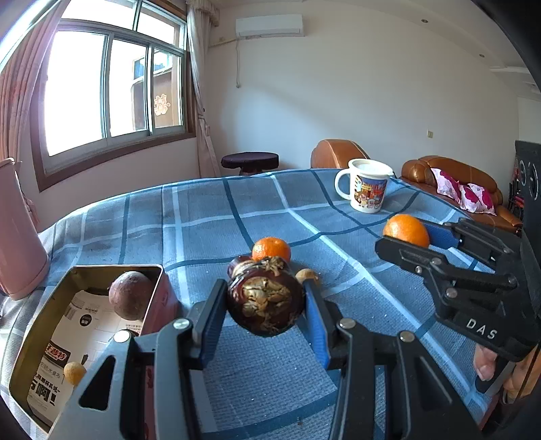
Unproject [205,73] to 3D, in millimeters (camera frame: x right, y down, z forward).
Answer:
(-720, -1938, 1920)

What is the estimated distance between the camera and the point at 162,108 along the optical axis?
63.95 inches

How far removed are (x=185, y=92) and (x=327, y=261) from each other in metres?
2.33

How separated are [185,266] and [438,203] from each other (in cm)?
48.2

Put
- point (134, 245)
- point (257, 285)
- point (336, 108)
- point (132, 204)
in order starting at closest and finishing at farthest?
point (257, 285)
point (134, 245)
point (132, 204)
point (336, 108)

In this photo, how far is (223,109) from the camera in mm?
2166

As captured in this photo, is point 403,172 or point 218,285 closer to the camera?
point 218,285

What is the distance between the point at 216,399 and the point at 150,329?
7.2 centimetres

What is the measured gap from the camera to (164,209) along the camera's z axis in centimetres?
34.6

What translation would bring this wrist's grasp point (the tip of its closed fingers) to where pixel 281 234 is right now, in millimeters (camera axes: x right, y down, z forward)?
(26, -31, 192)

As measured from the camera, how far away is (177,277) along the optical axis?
0.757 ft

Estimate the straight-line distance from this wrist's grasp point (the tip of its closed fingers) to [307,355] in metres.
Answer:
0.08

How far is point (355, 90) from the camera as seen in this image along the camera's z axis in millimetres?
1810

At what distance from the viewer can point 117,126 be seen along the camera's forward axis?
1087mm

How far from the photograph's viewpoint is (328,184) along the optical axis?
1.468 feet

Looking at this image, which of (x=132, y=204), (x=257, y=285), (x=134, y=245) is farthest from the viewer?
(x=132, y=204)

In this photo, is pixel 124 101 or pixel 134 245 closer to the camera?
pixel 134 245

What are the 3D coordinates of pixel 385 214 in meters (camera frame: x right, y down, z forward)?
(0.258, -0.037, 0.384)

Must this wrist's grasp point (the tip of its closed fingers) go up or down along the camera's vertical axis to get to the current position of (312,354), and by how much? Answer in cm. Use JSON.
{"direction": "down", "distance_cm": 6.9}

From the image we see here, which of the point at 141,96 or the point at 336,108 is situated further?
the point at 336,108

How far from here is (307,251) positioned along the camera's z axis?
0.28m

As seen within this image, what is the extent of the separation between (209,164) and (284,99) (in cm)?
116.9

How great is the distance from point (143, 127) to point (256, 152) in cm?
126.1

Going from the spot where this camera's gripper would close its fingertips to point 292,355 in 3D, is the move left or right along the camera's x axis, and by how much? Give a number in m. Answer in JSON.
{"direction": "right", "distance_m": 0.024}

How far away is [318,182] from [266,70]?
88.92 inches

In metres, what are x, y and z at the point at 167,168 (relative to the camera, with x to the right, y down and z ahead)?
(-0.882, -0.575, 1.682)

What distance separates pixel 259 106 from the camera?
2.11 m
